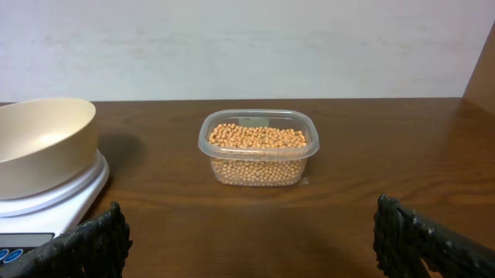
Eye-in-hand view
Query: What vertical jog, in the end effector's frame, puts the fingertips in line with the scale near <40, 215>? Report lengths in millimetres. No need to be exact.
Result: 125 mm down
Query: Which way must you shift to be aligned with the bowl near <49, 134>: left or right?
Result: left
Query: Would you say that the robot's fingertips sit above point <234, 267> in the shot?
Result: yes
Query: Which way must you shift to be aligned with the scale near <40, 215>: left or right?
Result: left
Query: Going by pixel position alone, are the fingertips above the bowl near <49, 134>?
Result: no
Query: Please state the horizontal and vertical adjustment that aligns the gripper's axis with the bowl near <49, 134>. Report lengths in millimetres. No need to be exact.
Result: 291 mm left, then 77 mm down
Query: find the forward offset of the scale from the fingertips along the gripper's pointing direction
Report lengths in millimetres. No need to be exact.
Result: 145 mm
